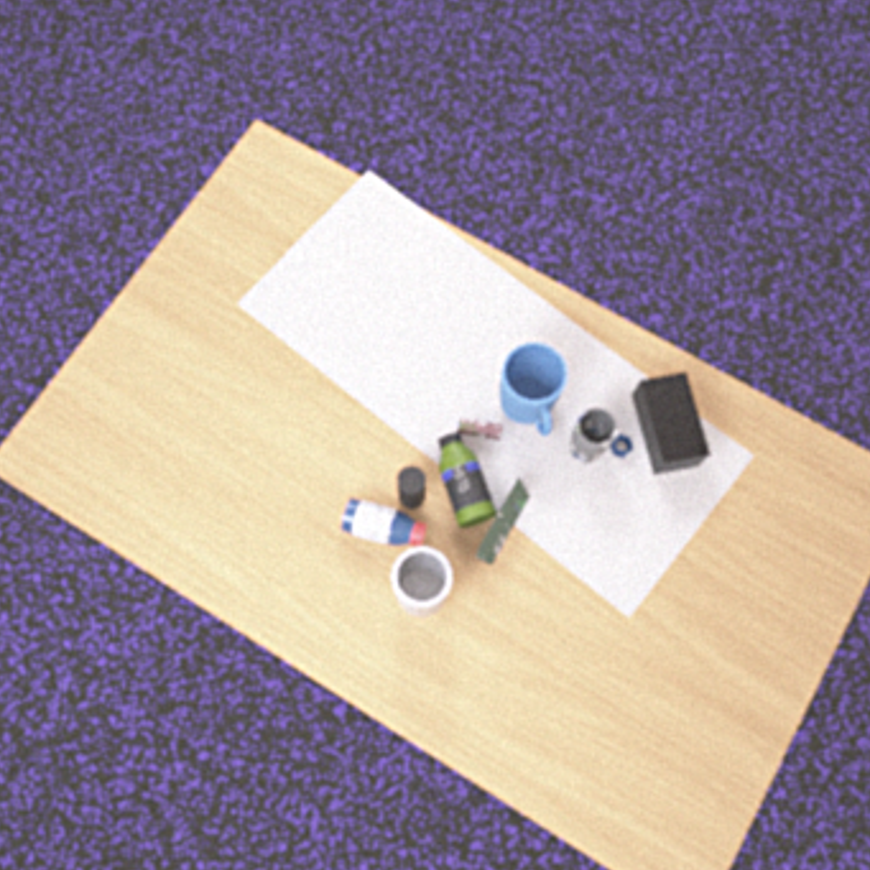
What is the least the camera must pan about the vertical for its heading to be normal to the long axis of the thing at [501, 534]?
61°
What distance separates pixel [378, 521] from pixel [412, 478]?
6.8 cm
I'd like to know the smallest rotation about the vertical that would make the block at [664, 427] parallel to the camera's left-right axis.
79°
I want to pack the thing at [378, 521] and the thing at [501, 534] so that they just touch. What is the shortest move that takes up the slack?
6.7 cm
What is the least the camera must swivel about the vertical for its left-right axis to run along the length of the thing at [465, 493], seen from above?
72°
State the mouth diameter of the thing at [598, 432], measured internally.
4.3 cm
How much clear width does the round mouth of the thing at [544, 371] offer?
7.2 cm
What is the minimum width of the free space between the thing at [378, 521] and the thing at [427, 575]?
1.8 cm
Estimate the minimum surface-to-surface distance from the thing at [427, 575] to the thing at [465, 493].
5.4 cm
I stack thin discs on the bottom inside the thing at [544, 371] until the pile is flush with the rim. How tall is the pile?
8.6 cm
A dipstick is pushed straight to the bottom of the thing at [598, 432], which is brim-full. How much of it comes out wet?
7.3 cm
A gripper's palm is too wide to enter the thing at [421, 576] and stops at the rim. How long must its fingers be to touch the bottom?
10.4 cm
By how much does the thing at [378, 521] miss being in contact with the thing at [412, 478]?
1.0 cm
